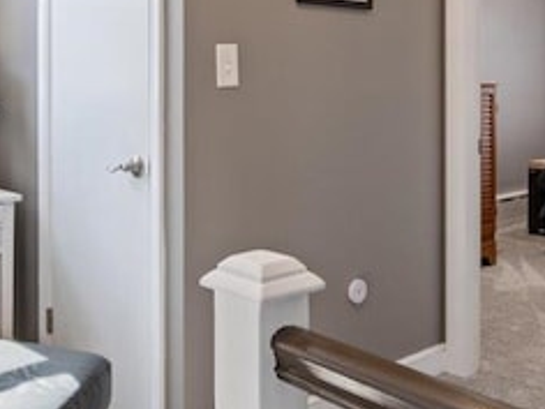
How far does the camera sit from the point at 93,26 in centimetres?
266

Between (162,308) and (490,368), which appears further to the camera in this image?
(490,368)

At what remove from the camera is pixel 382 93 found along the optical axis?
9.97ft

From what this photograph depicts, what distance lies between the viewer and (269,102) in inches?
102

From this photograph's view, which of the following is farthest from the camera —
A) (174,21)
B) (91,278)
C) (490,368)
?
(490,368)

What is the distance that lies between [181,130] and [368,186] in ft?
3.04

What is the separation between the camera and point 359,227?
3009 millimetres

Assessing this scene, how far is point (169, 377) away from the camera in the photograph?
2525 millimetres

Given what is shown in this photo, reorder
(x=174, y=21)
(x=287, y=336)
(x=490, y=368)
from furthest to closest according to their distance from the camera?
(x=490, y=368)
(x=174, y=21)
(x=287, y=336)

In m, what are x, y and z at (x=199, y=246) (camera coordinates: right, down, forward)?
(-0.23, 0.12, 2.44)

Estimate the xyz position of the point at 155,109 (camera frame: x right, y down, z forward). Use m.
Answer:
(-0.36, -0.29, 2.40)

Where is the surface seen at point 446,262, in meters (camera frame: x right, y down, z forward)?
(0.70, 0.22, 3.42)

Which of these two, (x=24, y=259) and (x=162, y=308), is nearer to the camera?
(x=162, y=308)

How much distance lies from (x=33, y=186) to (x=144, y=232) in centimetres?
78

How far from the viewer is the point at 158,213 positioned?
2448 millimetres

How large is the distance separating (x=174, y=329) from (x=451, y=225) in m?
1.40

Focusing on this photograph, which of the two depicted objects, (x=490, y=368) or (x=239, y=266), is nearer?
(x=239, y=266)

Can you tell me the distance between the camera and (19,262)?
10.6ft

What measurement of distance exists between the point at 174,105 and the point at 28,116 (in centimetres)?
100

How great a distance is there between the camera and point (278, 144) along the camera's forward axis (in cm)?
264

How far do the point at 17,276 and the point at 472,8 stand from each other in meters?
2.16

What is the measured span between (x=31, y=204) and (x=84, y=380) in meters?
1.16

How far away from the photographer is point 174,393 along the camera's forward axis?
251 cm
